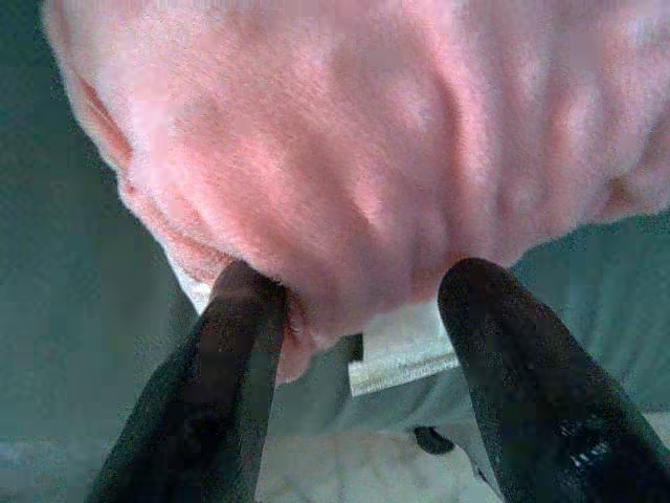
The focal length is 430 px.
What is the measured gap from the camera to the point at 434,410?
19.4 centimetres

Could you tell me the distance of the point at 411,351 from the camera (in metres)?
0.16

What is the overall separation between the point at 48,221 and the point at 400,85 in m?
0.10

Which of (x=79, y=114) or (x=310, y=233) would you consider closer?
(x=310, y=233)

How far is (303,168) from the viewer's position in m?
0.07

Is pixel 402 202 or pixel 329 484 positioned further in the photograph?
pixel 329 484

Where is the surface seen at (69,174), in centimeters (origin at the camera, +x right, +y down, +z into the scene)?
(-6.9, -1.9, 10.7)

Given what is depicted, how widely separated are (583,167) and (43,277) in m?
0.14

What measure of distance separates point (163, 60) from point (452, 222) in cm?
6.4

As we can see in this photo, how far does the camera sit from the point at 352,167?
75mm

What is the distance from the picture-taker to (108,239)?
0.12m

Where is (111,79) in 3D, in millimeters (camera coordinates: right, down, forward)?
(-44, -32, 81)

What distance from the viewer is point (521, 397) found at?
65mm

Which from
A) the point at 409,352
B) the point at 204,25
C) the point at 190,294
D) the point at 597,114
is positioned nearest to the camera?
the point at 204,25

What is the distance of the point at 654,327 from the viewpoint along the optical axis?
0.616 ft

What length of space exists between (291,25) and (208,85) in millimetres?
16

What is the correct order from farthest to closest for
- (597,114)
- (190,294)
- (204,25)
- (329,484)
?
(329,484), (190,294), (597,114), (204,25)

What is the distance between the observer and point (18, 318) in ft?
0.39

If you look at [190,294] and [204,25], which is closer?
[204,25]

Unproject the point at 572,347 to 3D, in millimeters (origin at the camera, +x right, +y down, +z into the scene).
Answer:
(37, 16, 67)

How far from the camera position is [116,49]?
0.08 metres

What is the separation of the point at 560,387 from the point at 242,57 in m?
0.07

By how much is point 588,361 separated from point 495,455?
0.080 ft
